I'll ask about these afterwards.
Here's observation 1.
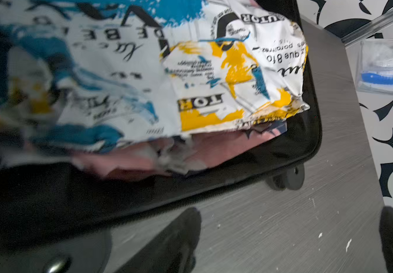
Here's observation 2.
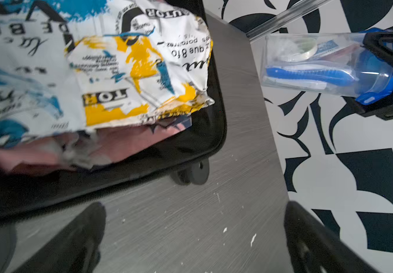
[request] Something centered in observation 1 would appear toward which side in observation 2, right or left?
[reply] left
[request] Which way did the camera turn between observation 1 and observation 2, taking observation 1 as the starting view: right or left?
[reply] right
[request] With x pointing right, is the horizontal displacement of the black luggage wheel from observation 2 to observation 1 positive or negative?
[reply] positive
